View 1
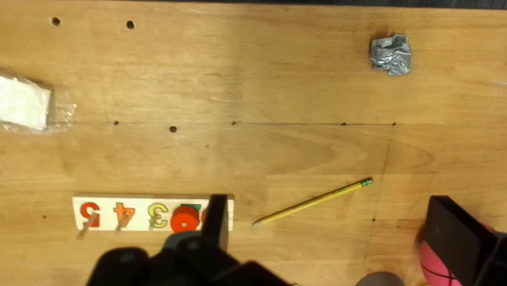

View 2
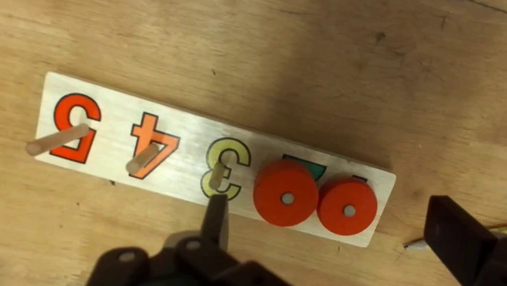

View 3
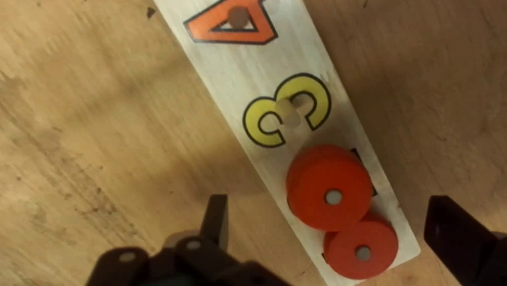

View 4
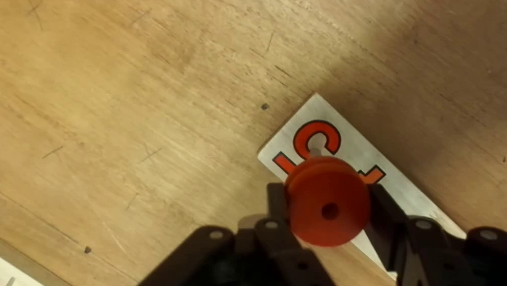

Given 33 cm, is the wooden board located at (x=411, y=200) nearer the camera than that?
Yes

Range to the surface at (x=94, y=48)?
23.1 cm

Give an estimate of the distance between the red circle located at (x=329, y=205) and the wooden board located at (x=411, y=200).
10.6 cm

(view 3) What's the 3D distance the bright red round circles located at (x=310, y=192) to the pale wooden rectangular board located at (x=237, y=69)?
6.5 cm

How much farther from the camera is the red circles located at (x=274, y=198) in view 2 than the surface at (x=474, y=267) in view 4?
9.0 cm

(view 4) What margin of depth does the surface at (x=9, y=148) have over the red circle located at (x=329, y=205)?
10.4 cm

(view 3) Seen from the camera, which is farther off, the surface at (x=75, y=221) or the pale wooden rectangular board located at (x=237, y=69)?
The surface at (x=75, y=221)

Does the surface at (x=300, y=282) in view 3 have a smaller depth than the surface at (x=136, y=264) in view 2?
No

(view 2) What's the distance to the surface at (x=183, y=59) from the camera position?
21.9 cm

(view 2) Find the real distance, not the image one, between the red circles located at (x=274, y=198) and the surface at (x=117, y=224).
11.1 cm

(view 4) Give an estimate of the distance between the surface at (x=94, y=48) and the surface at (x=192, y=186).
10.5 cm

